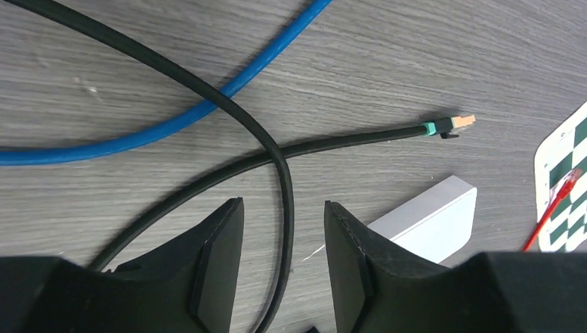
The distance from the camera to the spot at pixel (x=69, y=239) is sixteen centimetres.
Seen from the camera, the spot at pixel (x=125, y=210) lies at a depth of sixteen centimetres.
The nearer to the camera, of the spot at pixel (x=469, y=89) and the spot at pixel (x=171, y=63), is the spot at pixel (x=171, y=63).
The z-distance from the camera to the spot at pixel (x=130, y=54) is thirteen centimetres.
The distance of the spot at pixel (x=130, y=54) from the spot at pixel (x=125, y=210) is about eight centimetres.
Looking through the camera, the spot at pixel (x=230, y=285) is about eleven centimetres away.
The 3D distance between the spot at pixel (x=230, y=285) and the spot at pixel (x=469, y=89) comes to twenty-two centimetres.
